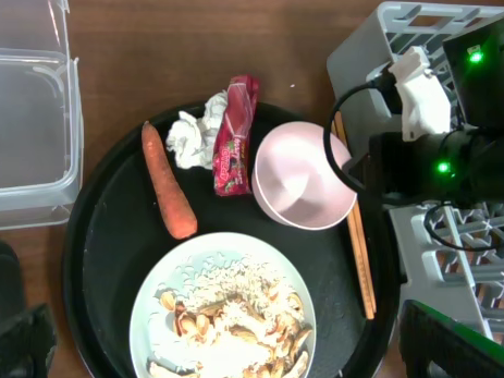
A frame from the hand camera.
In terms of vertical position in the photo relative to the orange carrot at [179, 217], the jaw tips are further down.
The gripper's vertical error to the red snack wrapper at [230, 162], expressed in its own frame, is 2.5 inches down.
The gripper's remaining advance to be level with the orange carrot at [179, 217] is 9.3 inches.
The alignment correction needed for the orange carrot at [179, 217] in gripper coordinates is 2.0 inches left and 3.9 inches down.
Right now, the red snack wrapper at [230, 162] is 11.7 inches from the gripper tips.
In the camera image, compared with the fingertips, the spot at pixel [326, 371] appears lower.
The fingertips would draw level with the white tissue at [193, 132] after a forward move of 11.9 inches.
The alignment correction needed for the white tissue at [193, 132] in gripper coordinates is 1.5 inches left and 1.3 inches down.
